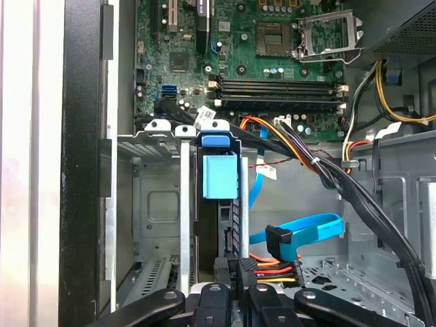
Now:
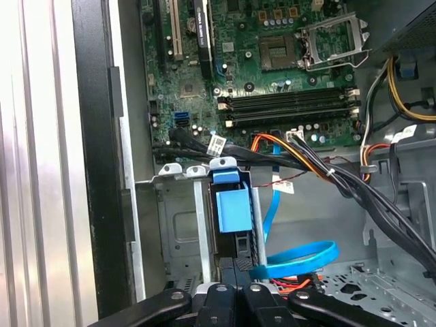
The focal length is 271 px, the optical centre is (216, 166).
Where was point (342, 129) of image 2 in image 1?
[327, 123]
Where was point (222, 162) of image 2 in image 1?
[214, 124]
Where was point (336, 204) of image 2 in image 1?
[313, 198]
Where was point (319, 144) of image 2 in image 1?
[305, 135]
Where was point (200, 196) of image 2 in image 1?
[187, 159]
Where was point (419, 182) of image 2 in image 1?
[399, 178]
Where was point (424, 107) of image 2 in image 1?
[404, 113]
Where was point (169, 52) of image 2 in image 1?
[164, 21]
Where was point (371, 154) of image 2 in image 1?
[353, 151]
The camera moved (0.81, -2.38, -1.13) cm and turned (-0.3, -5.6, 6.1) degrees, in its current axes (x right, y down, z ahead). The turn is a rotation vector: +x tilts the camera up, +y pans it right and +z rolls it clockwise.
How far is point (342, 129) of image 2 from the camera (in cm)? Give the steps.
Match in image 1: (327, 123)
Lens distortion: small
Without the rotation = (327, 123) rotated by (0.3, 5.6, -6.1) degrees = (354, 106)
Parallax in y = 106 - 129 = -23 px
Pixels from centre = 106 - 166 = -60 px
Depth = (focal length * move down - pixels from centre * move ahead) / parallax = (271 * (-2.38) - (-60) * (-1.13)) / (-23) = (-644.98 - 67.8) / (-23) = -712.78 / (-23) = 31.0 cm
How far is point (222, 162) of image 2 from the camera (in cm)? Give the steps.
Match in image 1: (214, 124)
Lens distortion: small
Without the rotation = (214, 124) rotated by (0.3, 5.6, -6.1) degrees = (236, 121)
Parallax in y = 121 - 162 = -41 px
Pixels from centre = 121 - 166 = -45 px
Depth = (focal length * move down - pixels from centre * move ahead) / parallax = (271 * (-2.38) - (-45) * (-1.13)) / (-41) = (-644.98 - 50.85) / (-41) = -695.83 / (-41) = 17.0 cm
